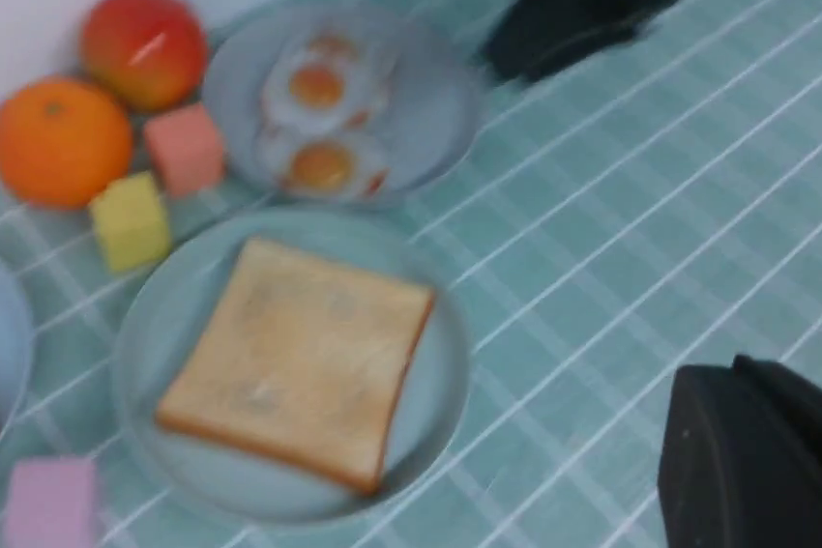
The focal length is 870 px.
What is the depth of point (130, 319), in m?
0.465
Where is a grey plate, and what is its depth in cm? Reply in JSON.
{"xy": [241, 486], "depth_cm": 43.0}
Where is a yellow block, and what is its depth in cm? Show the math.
Position in the image: (129, 211)
Edge pixels: (116, 180), (144, 264)
Apparent size = sqrt((144 - 116)^2 + (264 - 180)^2) = 89 px
True size: about 5.0 cm
Depth = focal length * true size / apparent size = 870 * 5.0 / 89 = 48.9 cm
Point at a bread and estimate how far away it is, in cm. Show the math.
Position in the image: (283, 391)
Edge pixels: (202, 334), (400, 391)
Apparent size = sqrt((400 - 202)^2 + (391 - 334)^2) = 206 px
True size: about 10.9 cm
Depth = focal length * true size / apparent size = 870 * 10.9 / 206 = 46.0 cm
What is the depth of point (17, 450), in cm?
43.5
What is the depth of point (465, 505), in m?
0.438
